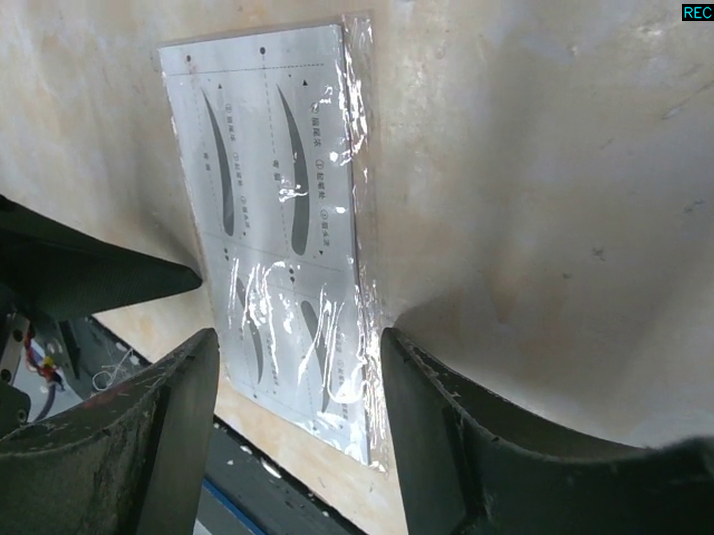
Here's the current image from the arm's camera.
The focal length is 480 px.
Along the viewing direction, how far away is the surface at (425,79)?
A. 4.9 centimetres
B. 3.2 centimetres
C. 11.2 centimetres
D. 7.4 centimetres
C.

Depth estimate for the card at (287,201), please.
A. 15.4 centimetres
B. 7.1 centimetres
A.

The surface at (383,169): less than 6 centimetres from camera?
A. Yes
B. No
B.

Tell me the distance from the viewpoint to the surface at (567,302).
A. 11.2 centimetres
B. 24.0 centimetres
A.

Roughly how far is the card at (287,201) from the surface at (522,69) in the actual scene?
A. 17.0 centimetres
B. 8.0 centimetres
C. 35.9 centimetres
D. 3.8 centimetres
B.

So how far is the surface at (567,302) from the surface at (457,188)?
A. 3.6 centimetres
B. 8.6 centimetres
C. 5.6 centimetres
A.

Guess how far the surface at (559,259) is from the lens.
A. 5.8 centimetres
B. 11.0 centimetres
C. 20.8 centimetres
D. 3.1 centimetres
B.

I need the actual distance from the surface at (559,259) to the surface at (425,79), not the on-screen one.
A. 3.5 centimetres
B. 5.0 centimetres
B.

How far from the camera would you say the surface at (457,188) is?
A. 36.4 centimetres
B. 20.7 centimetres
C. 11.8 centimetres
C.

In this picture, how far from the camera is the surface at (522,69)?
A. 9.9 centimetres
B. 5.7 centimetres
A.

